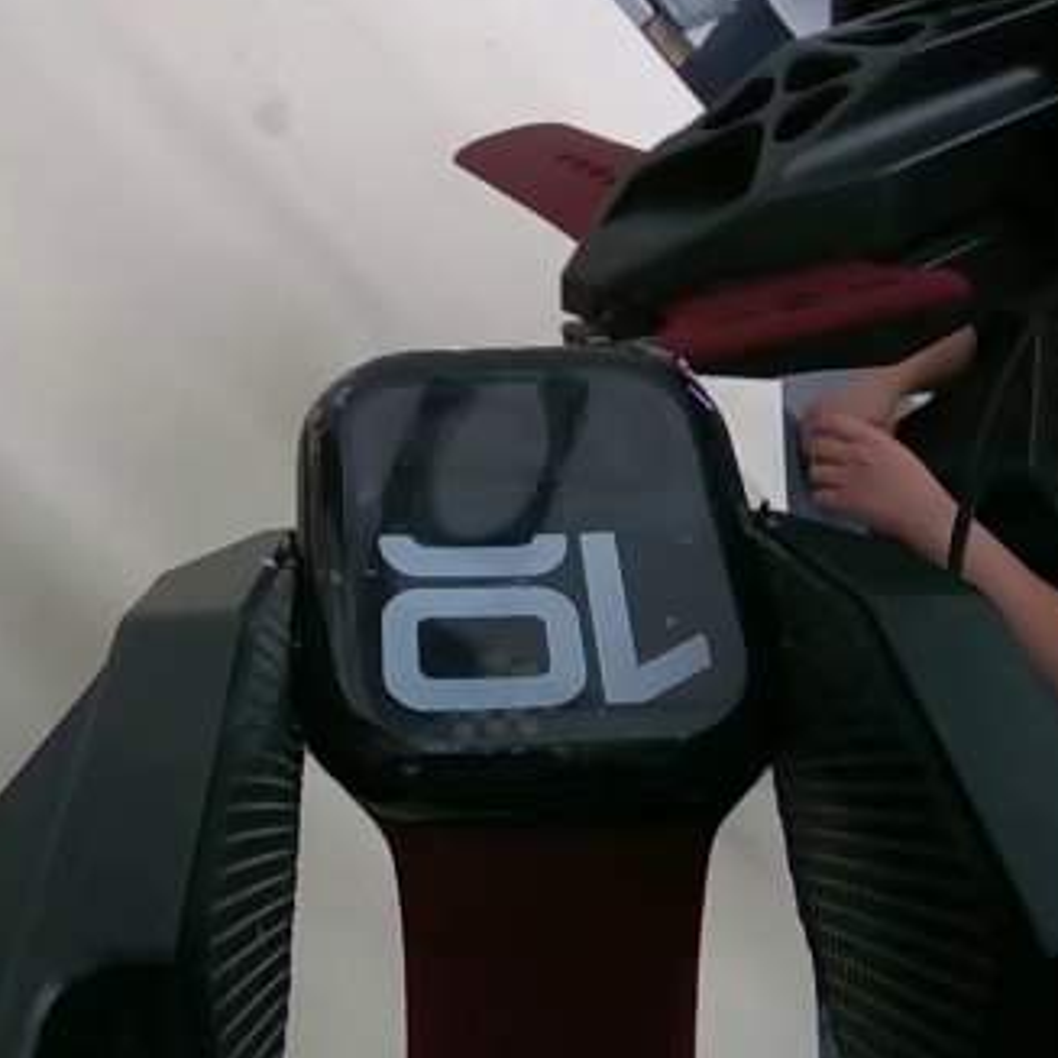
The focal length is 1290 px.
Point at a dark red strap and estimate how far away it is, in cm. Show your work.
Pixel: (551, 939)
Endpoints: (409, 1020), (694, 1020)
Apparent span = 694 - 409 = 285 px
True span ≈ 2.0 cm
Depth = focal length · true span / apparent span = 1290 · 2.0 / 285 = 9.1 cm
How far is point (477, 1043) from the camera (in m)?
0.09
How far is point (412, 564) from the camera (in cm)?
9.3
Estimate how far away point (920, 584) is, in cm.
8.0
